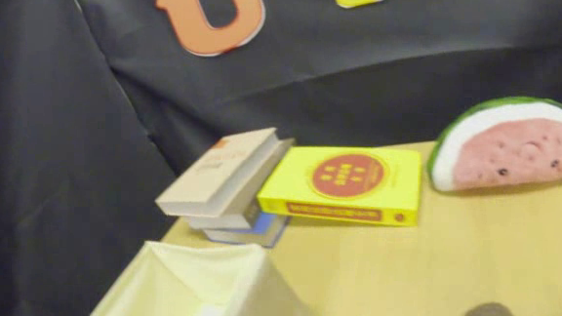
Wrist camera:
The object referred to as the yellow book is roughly 26.8 centimeters long.
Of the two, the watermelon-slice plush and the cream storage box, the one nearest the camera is the cream storage box.
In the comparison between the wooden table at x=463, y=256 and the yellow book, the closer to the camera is the wooden table.
